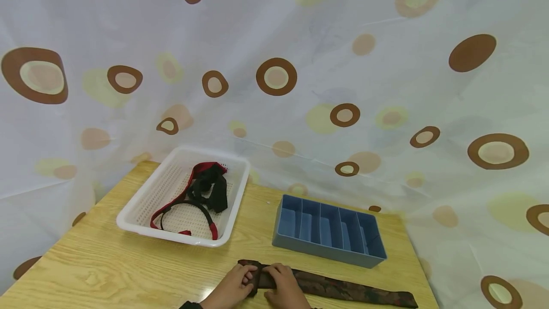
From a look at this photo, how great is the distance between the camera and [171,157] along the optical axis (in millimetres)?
689

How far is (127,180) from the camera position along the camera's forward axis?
694 mm

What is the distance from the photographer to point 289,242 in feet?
2.04

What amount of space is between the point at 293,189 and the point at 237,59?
0.51 m

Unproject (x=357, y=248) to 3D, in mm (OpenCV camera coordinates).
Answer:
(274, 320, 662)

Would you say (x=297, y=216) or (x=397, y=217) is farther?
(x=397, y=217)

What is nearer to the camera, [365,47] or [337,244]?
[365,47]

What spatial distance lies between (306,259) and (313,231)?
9.9cm

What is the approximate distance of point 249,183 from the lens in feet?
2.59

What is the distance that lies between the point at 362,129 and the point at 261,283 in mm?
516

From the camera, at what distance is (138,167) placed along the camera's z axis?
2.417 feet

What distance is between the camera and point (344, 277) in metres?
0.57

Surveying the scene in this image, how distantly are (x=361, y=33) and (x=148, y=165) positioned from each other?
29.85 inches

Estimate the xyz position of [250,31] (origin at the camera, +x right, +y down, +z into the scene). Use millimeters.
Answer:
(-41, -289, 447)

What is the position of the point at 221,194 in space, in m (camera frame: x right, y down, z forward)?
(-0.157, 0.141, 0.695)

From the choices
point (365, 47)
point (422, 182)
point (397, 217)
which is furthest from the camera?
point (397, 217)

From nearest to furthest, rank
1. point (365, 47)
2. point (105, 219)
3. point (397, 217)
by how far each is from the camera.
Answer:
1. point (365, 47)
2. point (105, 219)
3. point (397, 217)

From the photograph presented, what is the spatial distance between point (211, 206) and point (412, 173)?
2.042 ft

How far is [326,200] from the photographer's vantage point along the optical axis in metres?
0.80

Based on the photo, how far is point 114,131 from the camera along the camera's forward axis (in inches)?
22.78

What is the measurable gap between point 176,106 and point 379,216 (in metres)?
0.80

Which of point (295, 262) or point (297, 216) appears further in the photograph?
point (297, 216)

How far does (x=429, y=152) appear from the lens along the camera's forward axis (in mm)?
592
